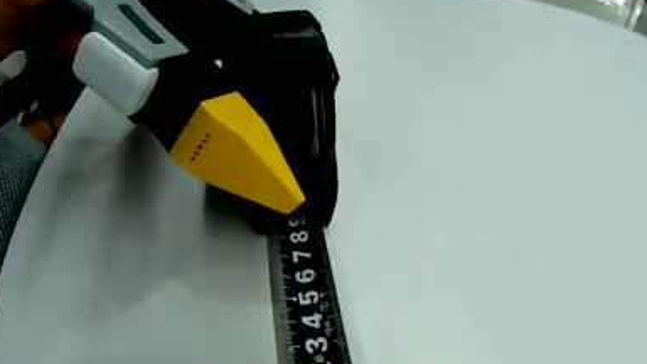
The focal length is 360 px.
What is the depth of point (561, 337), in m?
0.13
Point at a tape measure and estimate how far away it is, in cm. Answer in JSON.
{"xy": [314, 346], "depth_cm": 11.6}
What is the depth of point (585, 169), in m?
0.19
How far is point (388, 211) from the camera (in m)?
0.17
